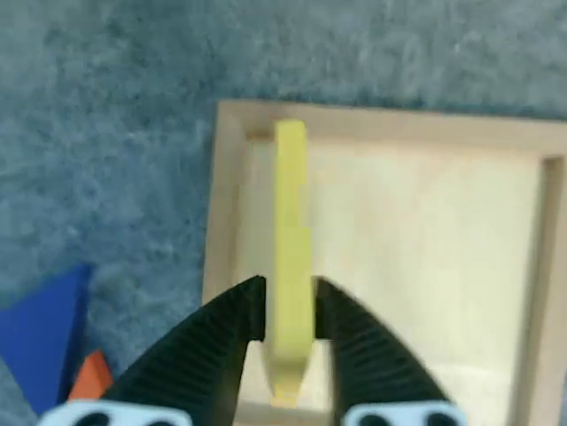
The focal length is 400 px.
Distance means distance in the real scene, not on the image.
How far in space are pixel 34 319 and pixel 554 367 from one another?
178 mm

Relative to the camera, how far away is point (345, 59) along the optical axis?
0.138 metres

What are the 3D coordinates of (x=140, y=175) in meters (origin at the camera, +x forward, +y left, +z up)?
(0.146, 0.056, 0.014)

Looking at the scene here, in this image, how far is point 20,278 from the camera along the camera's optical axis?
15.3 cm

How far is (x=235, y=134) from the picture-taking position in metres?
0.139

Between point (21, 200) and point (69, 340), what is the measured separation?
5.6 centimetres

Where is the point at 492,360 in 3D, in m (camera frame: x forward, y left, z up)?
(0.136, -0.068, -0.050)

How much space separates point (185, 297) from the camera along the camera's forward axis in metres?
0.146

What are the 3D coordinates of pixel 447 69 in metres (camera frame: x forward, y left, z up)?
(0.135, -0.052, 0.048)

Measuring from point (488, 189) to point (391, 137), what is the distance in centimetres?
3.7

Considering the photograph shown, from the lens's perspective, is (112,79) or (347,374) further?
(112,79)

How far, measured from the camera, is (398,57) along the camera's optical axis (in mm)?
137

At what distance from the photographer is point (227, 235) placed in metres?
0.142

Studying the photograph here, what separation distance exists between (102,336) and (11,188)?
0.066 meters

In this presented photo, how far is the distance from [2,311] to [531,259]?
0.194 m

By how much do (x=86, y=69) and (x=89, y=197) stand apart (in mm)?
47

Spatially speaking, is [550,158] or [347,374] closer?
[347,374]

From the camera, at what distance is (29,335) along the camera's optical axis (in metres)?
0.142

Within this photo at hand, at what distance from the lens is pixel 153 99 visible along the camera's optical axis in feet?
0.476

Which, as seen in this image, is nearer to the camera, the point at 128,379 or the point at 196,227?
the point at 128,379

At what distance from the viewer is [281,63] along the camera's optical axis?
5.53 inches
